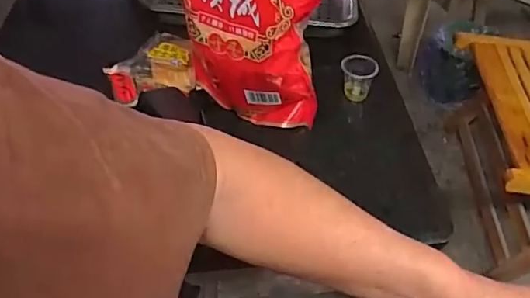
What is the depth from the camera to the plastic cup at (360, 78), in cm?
76.5
